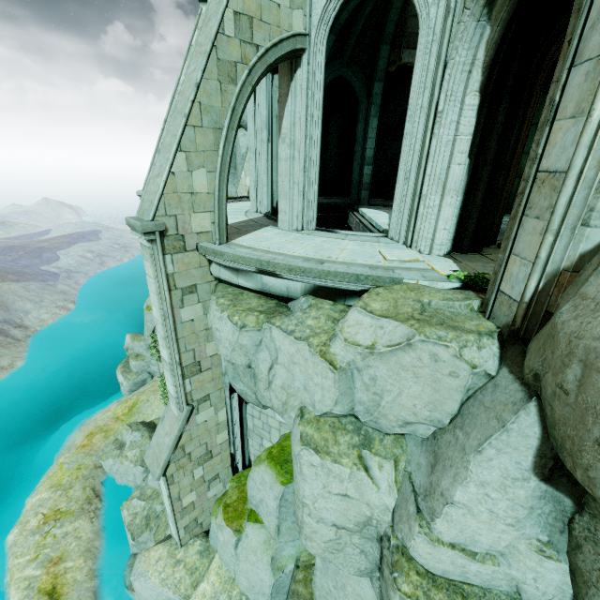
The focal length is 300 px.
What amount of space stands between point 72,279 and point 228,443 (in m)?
46.3

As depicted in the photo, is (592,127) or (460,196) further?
(460,196)

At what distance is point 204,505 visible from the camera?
9.80m

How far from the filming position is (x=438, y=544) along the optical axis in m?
3.45

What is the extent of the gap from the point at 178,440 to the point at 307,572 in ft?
14.6

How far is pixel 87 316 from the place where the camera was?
36.2 m

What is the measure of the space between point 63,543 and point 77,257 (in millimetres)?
46411

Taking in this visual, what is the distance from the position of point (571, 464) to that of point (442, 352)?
140 centimetres

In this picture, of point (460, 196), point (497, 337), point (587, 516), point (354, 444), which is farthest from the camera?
point (460, 196)

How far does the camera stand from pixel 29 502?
15.9m

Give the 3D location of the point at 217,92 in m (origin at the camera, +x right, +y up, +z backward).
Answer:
(-1.66, 4.19, -6.05)

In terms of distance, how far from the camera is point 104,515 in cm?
1568

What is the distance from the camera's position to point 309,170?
826 cm

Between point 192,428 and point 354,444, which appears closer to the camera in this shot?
point 354,444

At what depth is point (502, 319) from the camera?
12.7 feet

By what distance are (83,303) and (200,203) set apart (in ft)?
136

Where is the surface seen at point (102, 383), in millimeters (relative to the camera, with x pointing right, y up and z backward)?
(-19426, -8260, -29531)

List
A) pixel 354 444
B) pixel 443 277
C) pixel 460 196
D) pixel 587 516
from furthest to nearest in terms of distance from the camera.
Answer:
1. pixel 460 196
2. pixel 443 277
3. pixel 354 444
4. pixel 587 516

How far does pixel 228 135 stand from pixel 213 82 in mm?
946

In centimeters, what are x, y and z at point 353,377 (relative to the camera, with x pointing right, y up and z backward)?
(82, -118, -456)

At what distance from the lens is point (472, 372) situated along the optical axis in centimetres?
343

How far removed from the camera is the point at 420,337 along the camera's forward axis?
12.0 ft

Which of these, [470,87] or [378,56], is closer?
[470,87]
